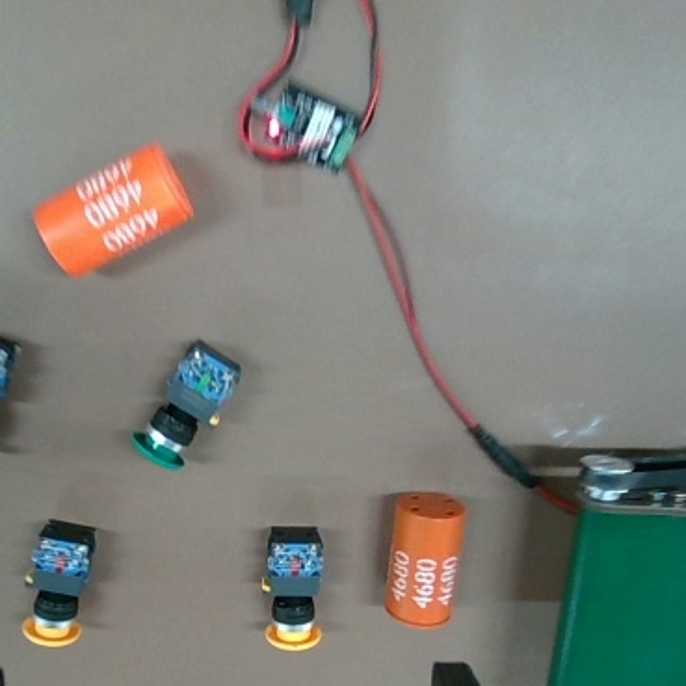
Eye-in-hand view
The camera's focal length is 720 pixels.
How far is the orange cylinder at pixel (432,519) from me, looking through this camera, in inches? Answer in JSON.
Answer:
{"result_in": 18}
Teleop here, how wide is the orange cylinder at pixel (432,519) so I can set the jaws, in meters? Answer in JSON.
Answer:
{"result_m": 0.04}
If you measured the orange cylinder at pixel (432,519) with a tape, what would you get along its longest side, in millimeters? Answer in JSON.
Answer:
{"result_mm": 86}
